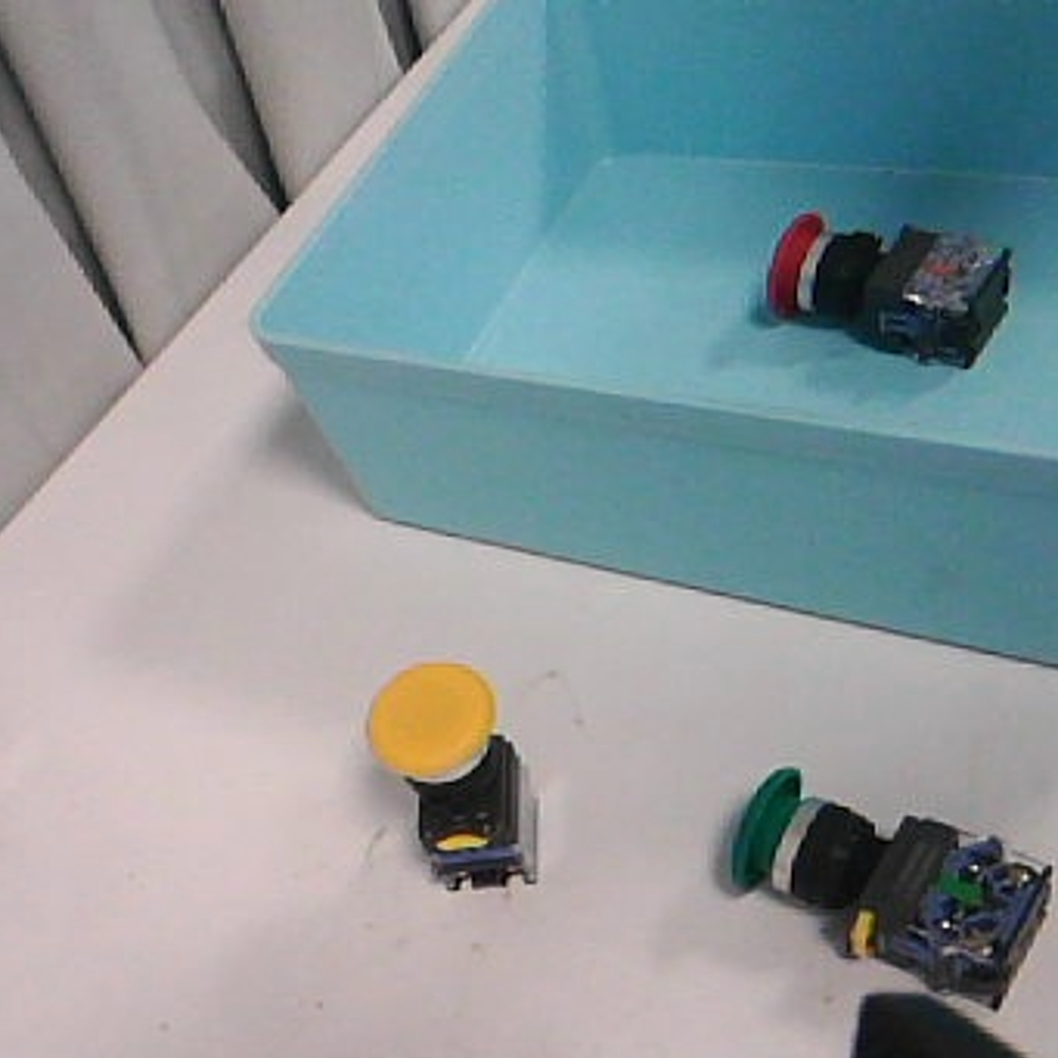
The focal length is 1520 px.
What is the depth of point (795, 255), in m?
0.54
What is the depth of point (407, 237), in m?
0.56
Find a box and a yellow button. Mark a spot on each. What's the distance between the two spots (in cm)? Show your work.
Box: pixel (522, 333), depth ≈ 61.2 cm
Yellow button: pixel (432, 721), depth ≈ 41.8 cm
Offset across the image ≈ 15.5 cm
Depth offset = 61.2 − 41.8 = 19.4 cm
Straight-line distance = √(offset across the image² + depth offset²) = √(15.5² + 19.4²) = 24.8 cm
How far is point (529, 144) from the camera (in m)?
0.62
